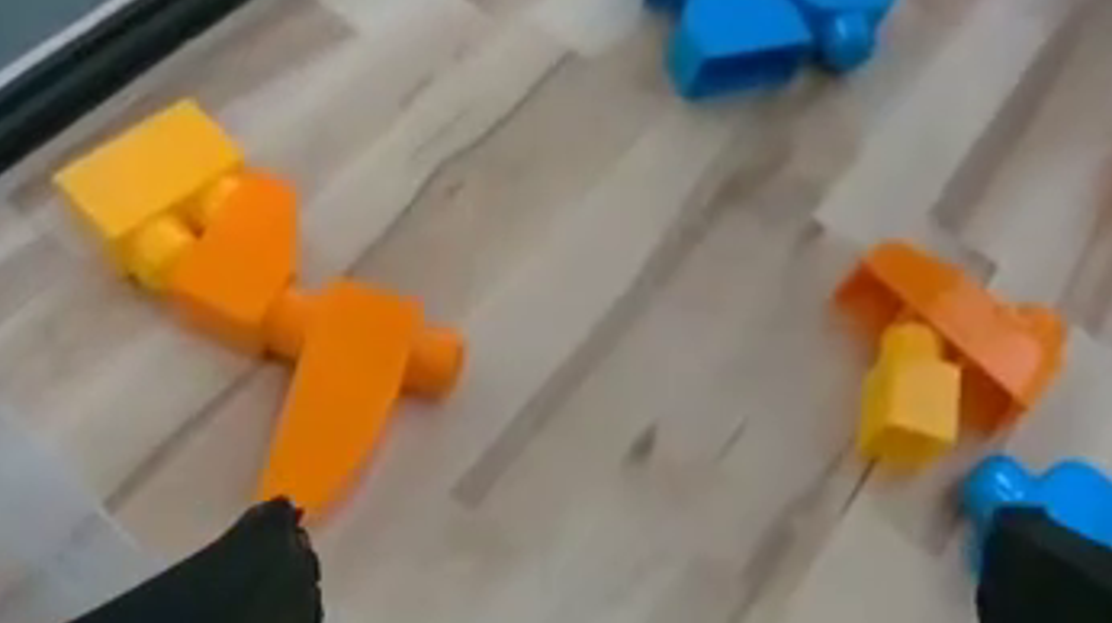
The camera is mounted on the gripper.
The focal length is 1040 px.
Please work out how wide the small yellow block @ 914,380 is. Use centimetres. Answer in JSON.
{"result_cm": 3.9}
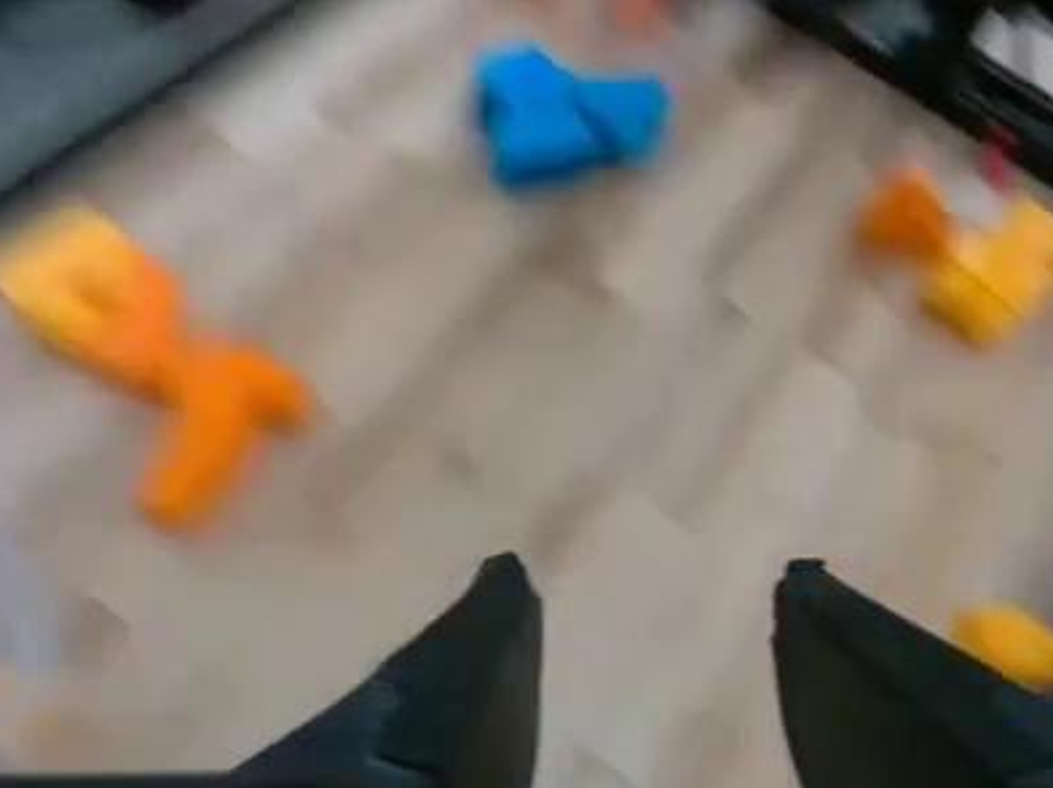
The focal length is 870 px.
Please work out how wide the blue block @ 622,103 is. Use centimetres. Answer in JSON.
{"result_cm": 5.3}
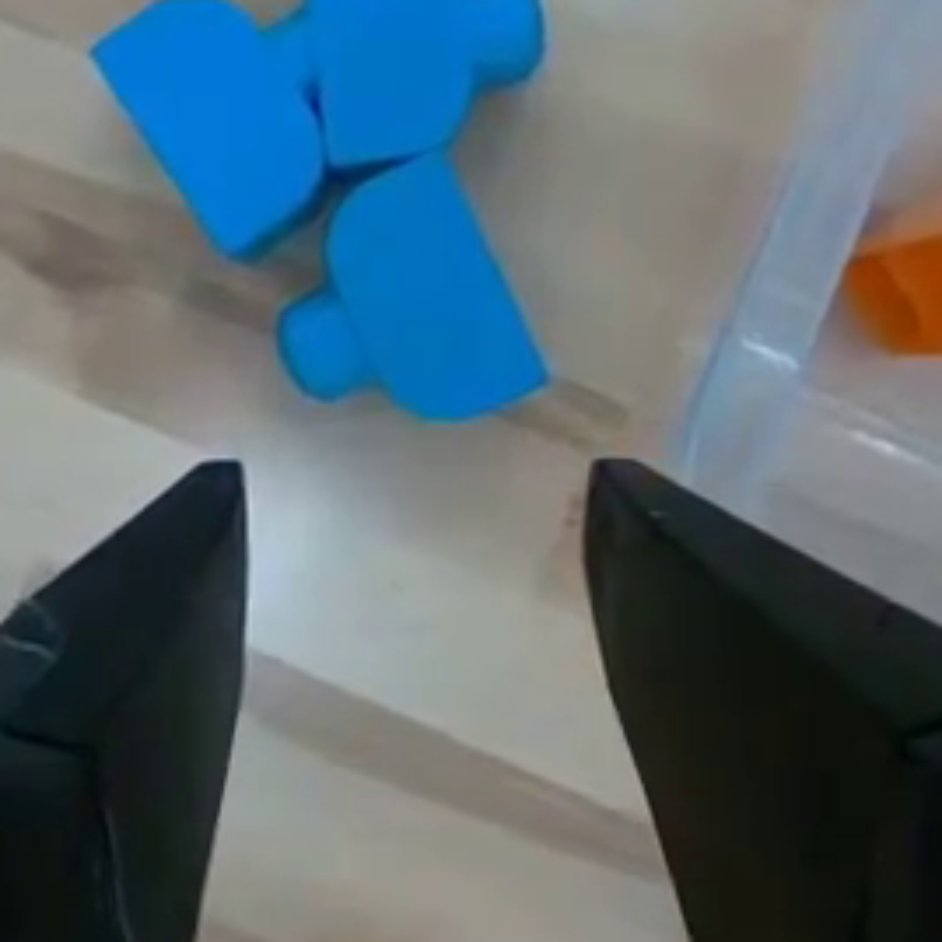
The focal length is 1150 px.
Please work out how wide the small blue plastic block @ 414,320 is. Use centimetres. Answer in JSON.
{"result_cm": 5.6}
